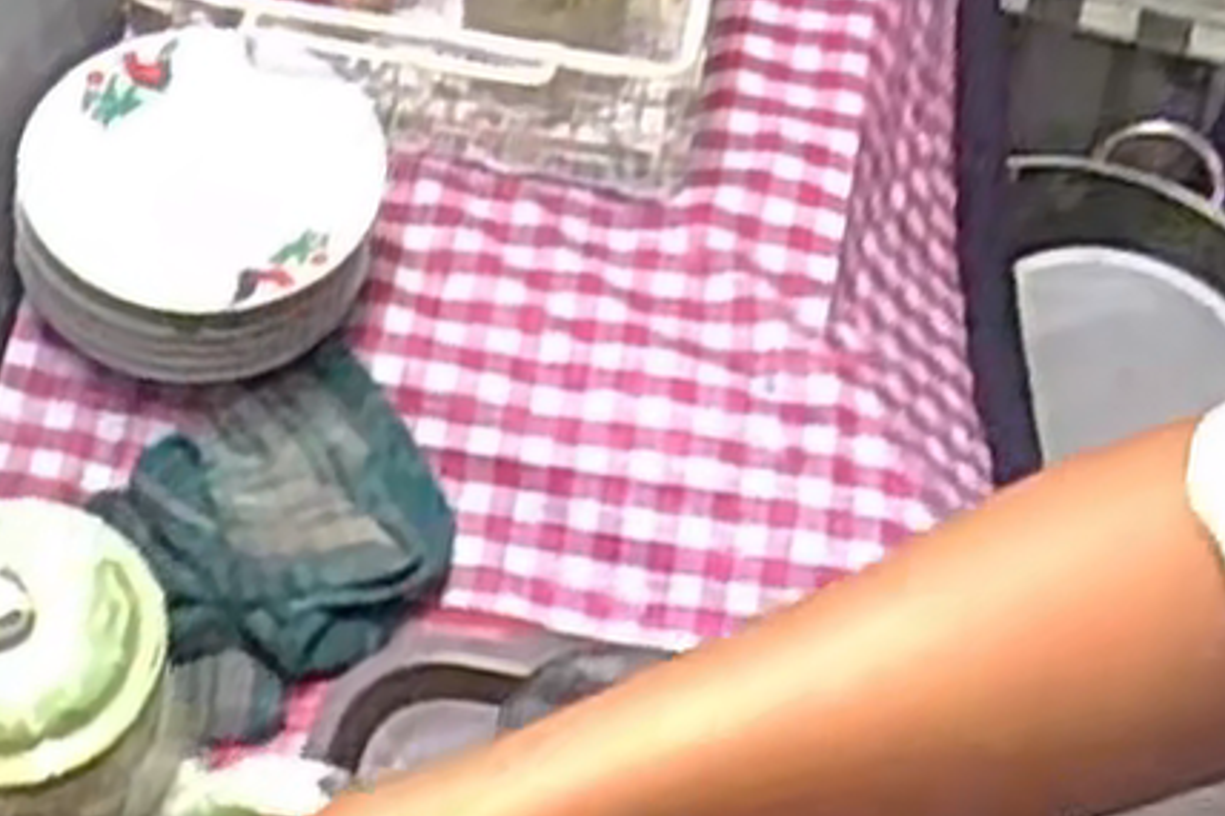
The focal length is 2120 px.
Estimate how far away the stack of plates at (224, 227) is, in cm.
89.7
